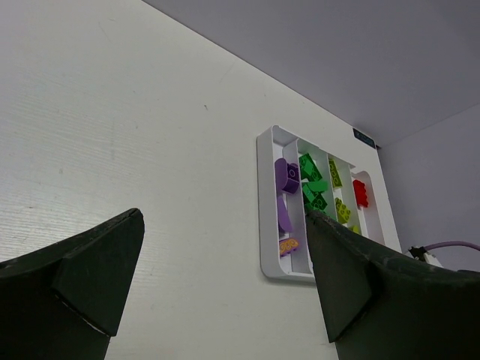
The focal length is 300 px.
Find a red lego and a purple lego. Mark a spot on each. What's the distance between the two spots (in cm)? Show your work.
Red lego: pixel (358, 187), depth ≈ 69.3 cm
Purple lego: pixel (287, 178), depth ≈ 50.7 cm
Difference across the image ≈ 20.3 cm
Depth difference = 69.3 - 50.7 = 18.6 cm
Straight-line distance = sqrt(difference across the image^2 + depth difference^2) = sqrt(20.3^2 + 18.6^2) = 27.5 cm
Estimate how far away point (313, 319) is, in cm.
48.6
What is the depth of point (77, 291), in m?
0.089
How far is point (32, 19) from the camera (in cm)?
38.3
